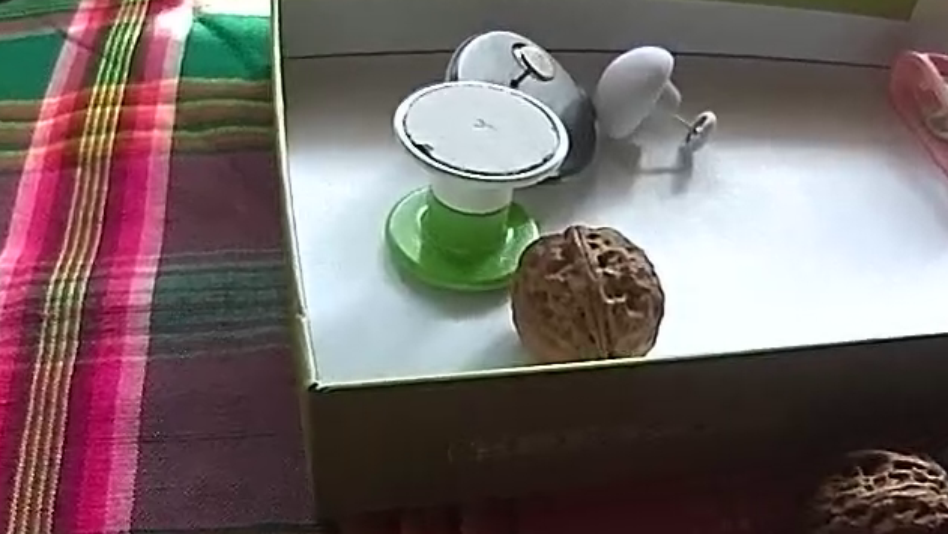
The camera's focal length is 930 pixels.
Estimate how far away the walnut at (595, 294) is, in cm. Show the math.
Actual size ≈ 2.8 cm
Edge pixels: (513, 294), (663, 294)
Size in pixels = 663 − 513 = 150 px
Distance = focal length × actual size ÷ size in pixels = 930 × 2.8 ÷ 150 = 17.4 cm
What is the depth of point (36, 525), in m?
0.143
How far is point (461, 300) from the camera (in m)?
0.189
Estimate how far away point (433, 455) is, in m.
0.145
